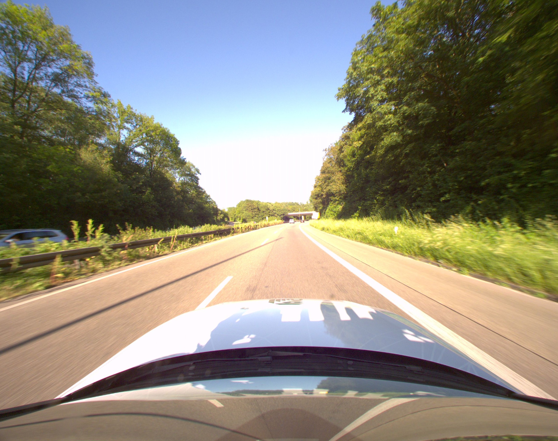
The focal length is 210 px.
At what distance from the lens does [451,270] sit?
6.11 metres

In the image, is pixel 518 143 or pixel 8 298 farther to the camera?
pixel 518 143

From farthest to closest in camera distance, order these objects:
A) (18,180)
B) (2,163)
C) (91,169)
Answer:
1. (91,169)
2. (18,180)
3. (2,163)

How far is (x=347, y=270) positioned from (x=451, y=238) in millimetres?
3796

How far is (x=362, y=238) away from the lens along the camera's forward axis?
13806 mm

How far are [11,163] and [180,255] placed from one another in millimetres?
21931

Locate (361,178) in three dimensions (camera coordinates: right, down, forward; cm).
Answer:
(994, -503, 2635)

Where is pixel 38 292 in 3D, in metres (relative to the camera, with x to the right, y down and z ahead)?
(-5.44, 1.61, 4.65)

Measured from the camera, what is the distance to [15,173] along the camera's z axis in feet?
56.5

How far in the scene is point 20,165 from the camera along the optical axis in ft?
58.7

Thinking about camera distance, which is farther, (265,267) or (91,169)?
(91,169)

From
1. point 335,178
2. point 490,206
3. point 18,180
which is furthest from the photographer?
point 335,178

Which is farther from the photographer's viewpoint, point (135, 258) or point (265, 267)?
point (135, 258)

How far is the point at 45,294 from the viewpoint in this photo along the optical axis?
14.9ft

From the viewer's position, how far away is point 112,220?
28.8 m

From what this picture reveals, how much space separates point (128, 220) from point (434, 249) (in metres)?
38.7

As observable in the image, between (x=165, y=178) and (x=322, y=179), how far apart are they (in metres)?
37.9

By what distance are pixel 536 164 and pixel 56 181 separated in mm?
36316

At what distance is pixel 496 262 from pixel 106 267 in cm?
1120

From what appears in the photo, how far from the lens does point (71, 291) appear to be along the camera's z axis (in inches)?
186

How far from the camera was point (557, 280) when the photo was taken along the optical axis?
4.08m

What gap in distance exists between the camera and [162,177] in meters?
50.5

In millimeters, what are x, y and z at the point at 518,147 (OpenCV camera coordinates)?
(9141, -2738, 8089)
